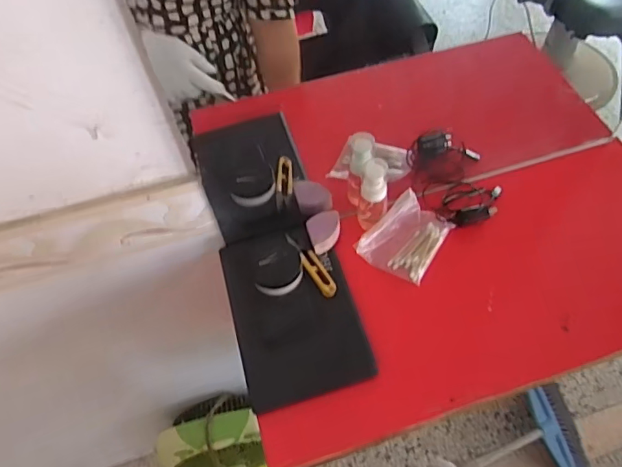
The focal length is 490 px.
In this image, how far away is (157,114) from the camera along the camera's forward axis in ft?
1.634

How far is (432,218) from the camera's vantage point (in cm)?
68.0

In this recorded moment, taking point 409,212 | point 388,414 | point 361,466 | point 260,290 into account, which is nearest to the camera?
point 388,414

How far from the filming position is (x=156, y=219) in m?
0.613

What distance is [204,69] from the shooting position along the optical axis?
871 mm

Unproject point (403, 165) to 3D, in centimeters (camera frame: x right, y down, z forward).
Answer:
(14.0, -10.3, 73.7)

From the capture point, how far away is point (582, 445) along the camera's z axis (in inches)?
49.93

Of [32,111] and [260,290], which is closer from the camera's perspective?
[32,111]

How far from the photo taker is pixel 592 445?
126.3cm

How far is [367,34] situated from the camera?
4.747ft

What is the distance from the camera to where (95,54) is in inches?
17.22

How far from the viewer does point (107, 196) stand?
1.870ft

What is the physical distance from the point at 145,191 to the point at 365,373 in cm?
33.0

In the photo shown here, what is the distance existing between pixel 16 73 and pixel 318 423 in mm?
453

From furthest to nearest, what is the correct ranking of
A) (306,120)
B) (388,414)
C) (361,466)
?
(361,466) → (306,120) → (388,414)

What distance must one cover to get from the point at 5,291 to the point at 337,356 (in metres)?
0.429

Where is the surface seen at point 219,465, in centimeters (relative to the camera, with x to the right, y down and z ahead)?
(-19.9, 50.7, 109.6)

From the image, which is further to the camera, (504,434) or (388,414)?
(504,434)

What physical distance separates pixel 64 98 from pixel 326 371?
392 mm

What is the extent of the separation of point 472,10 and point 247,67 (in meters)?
1.671

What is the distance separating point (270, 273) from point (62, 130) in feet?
0.886

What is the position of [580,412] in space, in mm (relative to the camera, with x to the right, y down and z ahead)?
(724, 479, 1286)

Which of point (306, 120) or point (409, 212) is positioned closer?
point (409, 212)
